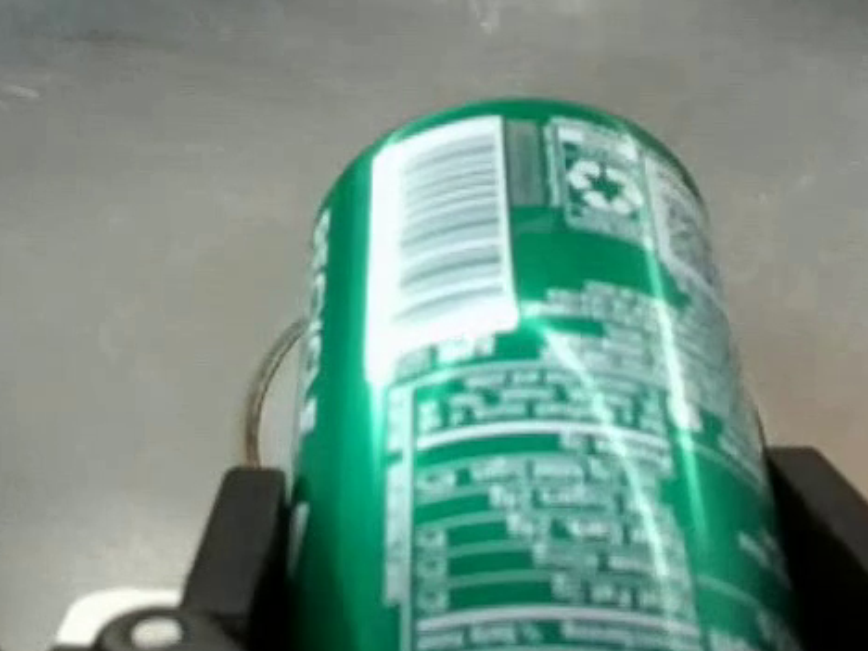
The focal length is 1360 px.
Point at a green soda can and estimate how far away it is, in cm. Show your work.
Location: (533, 434)
Opposite edges: (294, 533), (761, 435)
Size in the image = √((761 − 294)² + (533 − 435)²) = 477 px
Actual size ≈ 5.2 cm
Distance from the camera = focal length × actual size ÷ size in the image = 1360 × 5.2 ÷ 477 = 14.8 cm
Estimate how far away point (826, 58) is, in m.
0.224
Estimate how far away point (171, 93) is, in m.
0.248
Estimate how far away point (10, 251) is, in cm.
27.5
